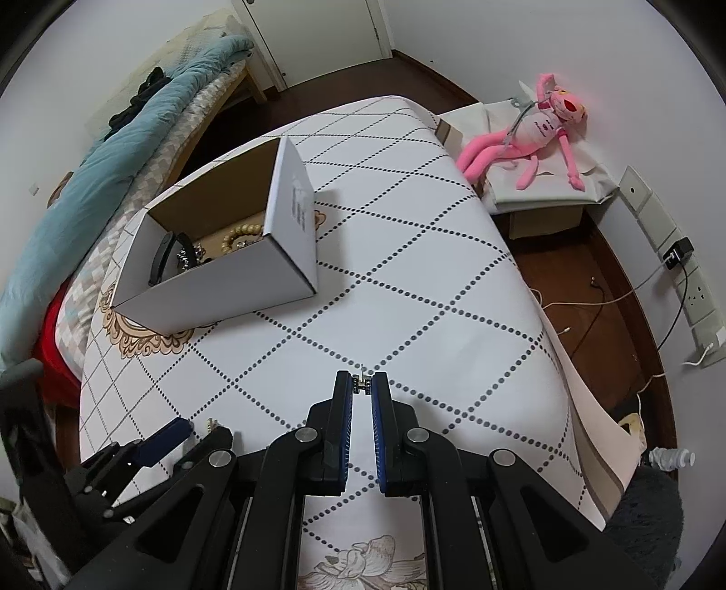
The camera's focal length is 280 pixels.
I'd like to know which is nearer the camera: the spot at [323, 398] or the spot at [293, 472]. Closer: the spot at [293, 472]
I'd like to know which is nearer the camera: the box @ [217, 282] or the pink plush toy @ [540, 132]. Closer: the box
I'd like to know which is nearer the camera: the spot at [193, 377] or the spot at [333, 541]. Closer: the spot at [333, 541]
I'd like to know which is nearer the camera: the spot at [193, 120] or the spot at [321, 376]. Closer: the spot at [321, 376]
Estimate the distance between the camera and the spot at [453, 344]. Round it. Around 6 inches.
